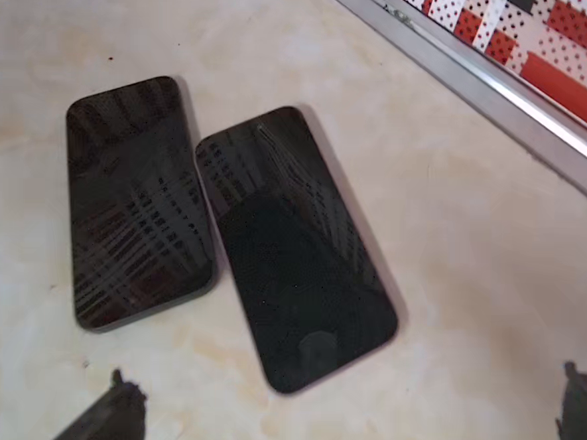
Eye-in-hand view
Input: Quick question, how long is the glossy black rectangular phone at (309, 287)?
Output: 0.143m
Input: Measure the width of the glossy black rectangular phone at (309, 287) from the image.
Output: 0.069m
